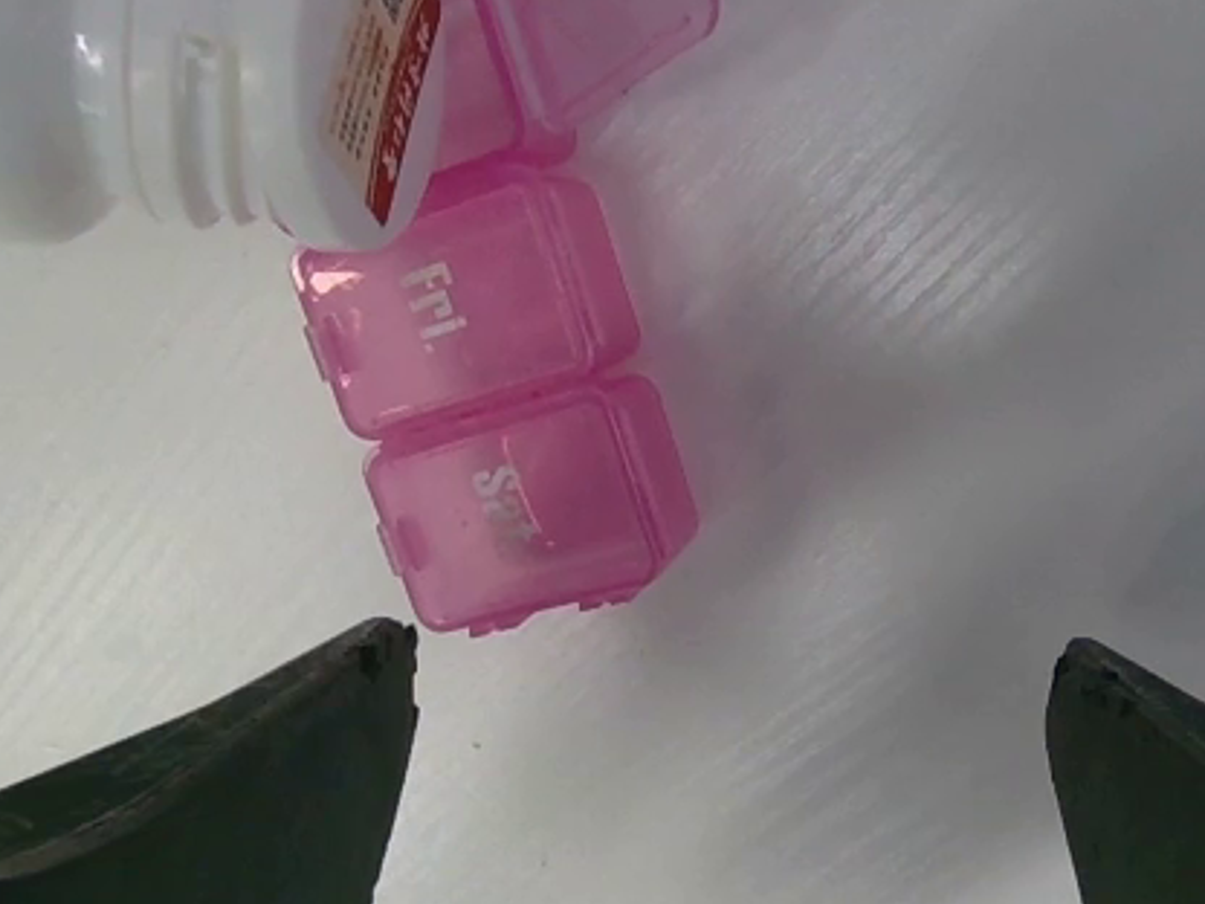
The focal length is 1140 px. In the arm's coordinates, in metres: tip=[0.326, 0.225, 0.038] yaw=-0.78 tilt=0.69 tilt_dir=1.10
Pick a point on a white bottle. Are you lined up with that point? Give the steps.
White bottle: at (76, 21)
Going straight down, the gripper lands at: (761, 611)
Error right in the picture ≈ -0.048 m
Error up in the picture ≈ 0.071 m
Picture right, in the arm's axes = (cos(yaw), sin(yaw)) = (cos(-0.78), sin(-0.78)) = (0.711, -0.703)
Picture up, in the arm's axes = (-sin(yaw), cos(yaw)) = (0.703, 0.711)
Move = error right × picture right + error up × picture up = -0.048 × (0.711, -0.703) + 0.071 × (0.703, 0.711) = (0.016, 0.084) m
Goal = tip + move = (0.326, 0.225) + (0.016, 0.084) = (0.342, 0.309) m
Distance to move = √(0.016² + 0.084²) = 0.086 m
Lined up (within 0.02 m)? 0.086 ≥ 0.02, so no
